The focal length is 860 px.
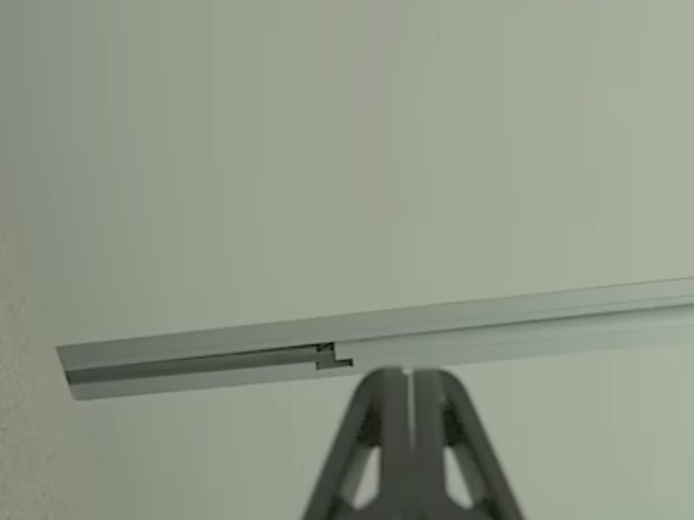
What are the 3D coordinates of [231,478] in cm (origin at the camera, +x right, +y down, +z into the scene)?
(-11.3, 21.5, 83.8)

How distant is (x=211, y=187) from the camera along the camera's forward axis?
0.706 metres

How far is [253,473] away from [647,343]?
0.397 meters

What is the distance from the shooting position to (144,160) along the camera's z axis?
695 mm

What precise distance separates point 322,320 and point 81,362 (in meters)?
0.215

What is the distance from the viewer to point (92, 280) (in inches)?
29.13

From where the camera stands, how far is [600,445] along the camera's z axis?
826 millimetres

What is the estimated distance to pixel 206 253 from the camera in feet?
2.405

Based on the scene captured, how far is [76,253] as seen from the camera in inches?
28.62

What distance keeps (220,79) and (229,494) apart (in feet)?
1.333

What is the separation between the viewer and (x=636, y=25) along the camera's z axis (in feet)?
2.147

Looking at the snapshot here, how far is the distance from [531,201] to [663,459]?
322 millimetres

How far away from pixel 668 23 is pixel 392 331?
34.0cm

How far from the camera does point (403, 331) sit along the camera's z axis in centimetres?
76.6

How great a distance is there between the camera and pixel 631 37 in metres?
0.658

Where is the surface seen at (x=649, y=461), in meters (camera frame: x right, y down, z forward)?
(0.305, 0.204, 0.832)

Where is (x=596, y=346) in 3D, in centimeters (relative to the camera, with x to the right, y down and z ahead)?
(23.1, 8.1, 77.8)
